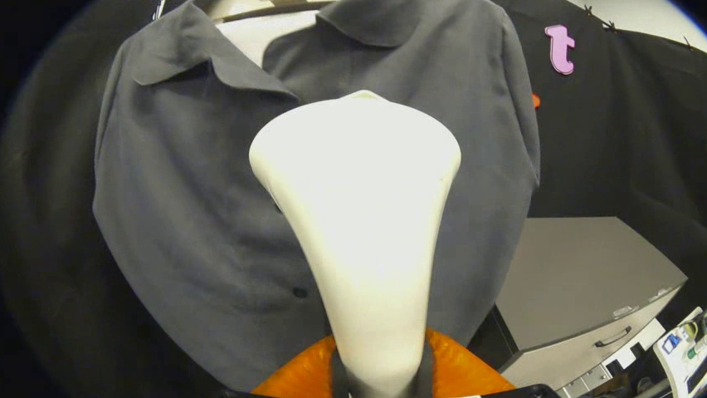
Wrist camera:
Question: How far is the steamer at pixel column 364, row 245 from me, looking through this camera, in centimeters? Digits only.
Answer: 10.0

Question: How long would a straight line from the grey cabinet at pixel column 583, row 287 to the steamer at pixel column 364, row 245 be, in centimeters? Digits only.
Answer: 44.3

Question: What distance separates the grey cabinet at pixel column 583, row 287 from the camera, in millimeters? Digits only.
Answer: 291

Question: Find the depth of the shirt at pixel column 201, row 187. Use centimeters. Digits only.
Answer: 20.5

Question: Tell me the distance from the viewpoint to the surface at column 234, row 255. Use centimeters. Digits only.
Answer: 22.8

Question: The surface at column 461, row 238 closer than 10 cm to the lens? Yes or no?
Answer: No

